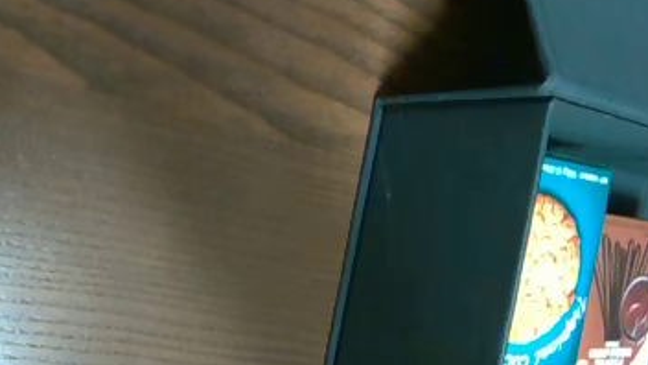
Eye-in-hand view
<question>What's the range from the camera to the spot at (352, 28) in m? Return JSON.</question>
<answer>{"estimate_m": 0.240}</answer>
<question>is the camera less than 0.09 metres away from the spot at (126, 336)
Return JSON.</question>
<answer>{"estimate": false}</answer>
<question>the depth at the spot at (532, 78) in m? Return JSON.</question>
<answer>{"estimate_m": 0.292}</answer>
<question>Please tell me whether the spot at (628, 281) or the spot at (225, 129) is farther from the camera. Return JSON.</question>
<answer>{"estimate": "spot at (628, 281)"}</answer>
<question>Find the depth of the spot at (369, 8). Give it in m. Return JSON.</question>
<answer>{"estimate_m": 0.243}</answer>
<question>How far off is the spot at (194, 220) from whoever took this picture in m? Return JSON.</question>
<answer>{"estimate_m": 0.213}</answer>
